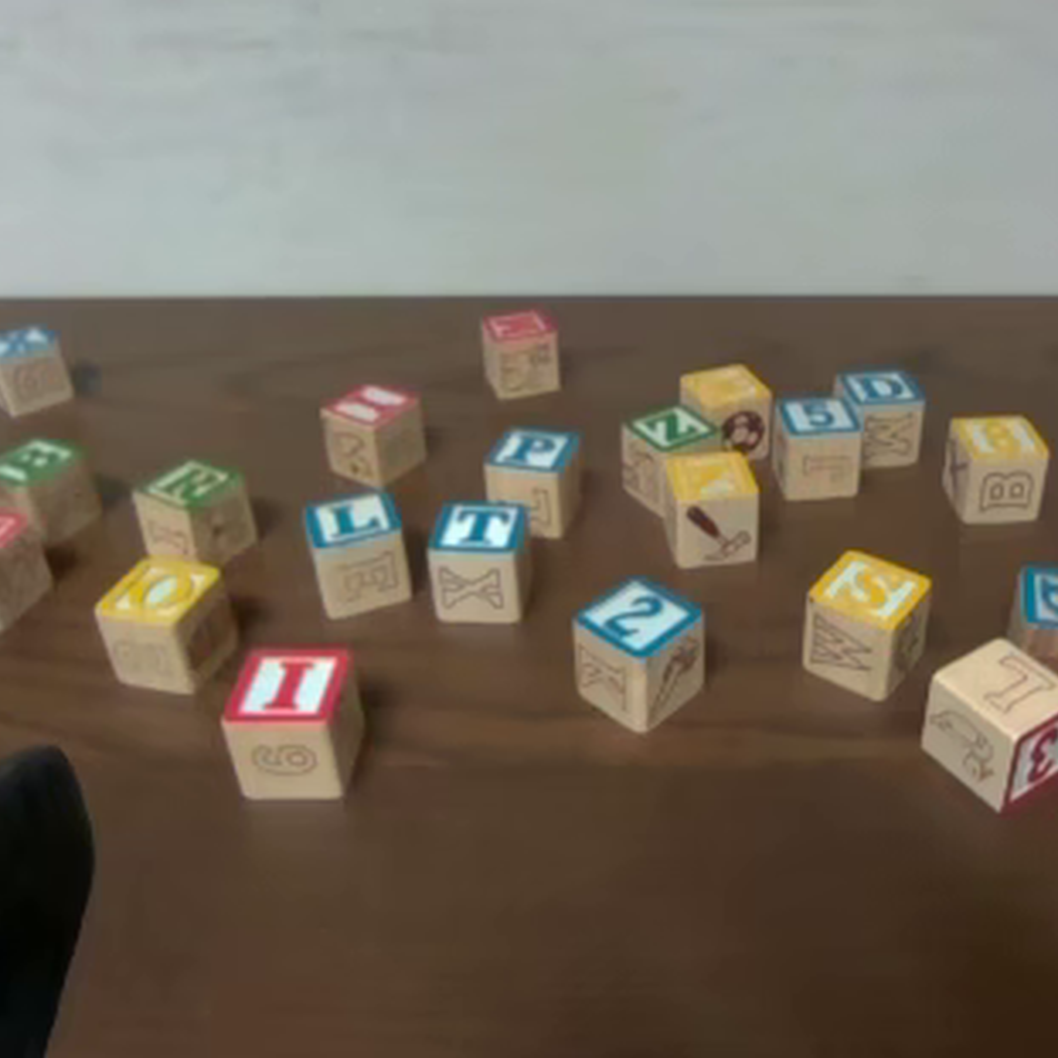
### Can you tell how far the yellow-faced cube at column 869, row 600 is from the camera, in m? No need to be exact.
~0.34 m.

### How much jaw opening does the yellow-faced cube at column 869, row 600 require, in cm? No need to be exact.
~4 cm.

